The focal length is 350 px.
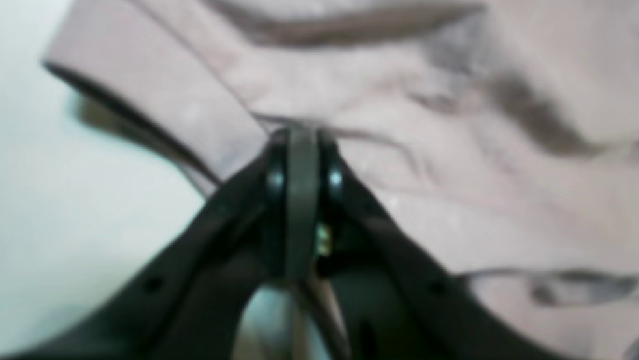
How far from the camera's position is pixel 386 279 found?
0.231ft

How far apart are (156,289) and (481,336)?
55 millimetres

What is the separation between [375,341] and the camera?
0.250 ft

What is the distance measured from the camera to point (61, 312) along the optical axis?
116 millimetres

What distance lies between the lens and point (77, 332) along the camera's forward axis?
2.02 inches

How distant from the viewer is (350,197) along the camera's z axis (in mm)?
92

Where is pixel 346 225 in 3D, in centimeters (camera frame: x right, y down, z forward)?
(0.6, 1.1, 8.9)

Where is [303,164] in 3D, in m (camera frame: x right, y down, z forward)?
(-0.005, -0.004, 0.100)

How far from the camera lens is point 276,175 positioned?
9.8 centimetres

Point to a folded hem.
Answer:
(156,79)

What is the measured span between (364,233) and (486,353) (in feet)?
0.11

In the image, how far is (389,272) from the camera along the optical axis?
2.73 inches

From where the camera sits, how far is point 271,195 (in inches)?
3.78
